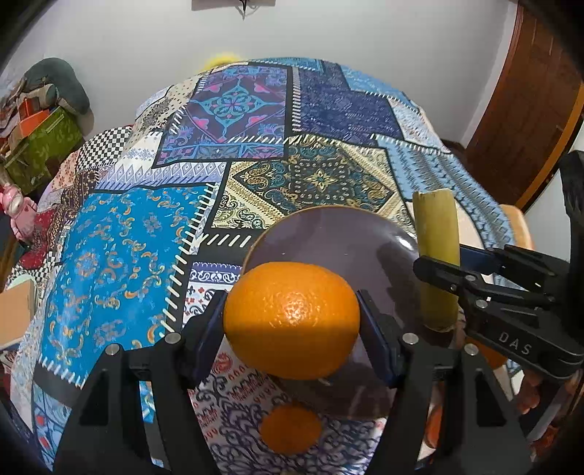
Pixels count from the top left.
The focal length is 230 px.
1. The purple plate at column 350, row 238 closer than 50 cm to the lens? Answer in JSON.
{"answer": true}
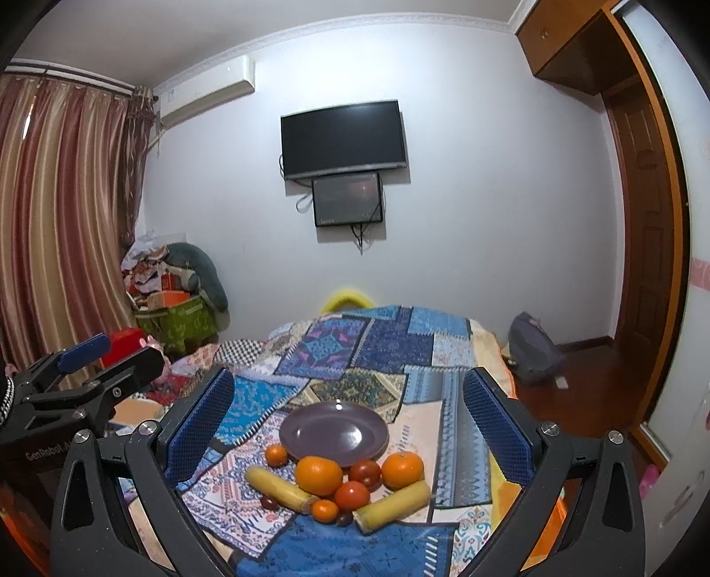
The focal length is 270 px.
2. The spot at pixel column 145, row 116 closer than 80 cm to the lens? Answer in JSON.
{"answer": false}
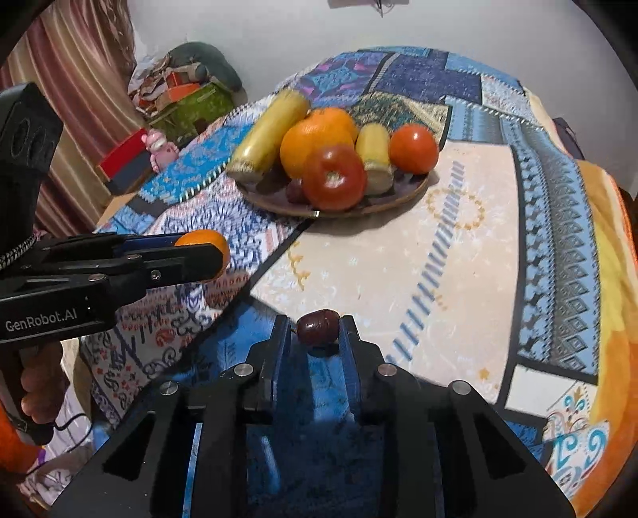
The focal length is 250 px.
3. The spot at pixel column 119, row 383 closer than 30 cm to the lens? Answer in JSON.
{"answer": true}
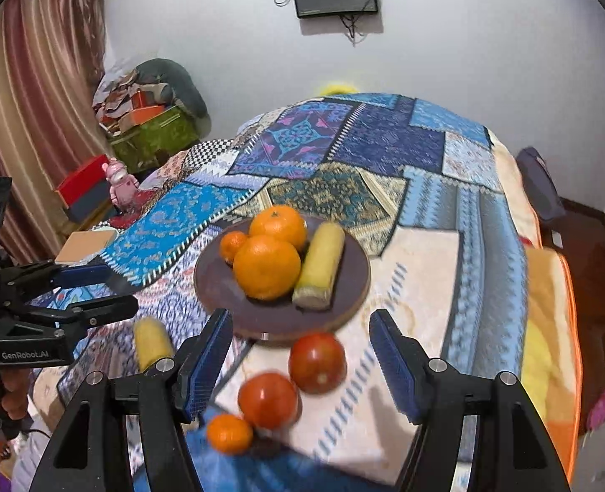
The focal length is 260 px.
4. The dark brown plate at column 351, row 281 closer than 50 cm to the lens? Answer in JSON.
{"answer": true}
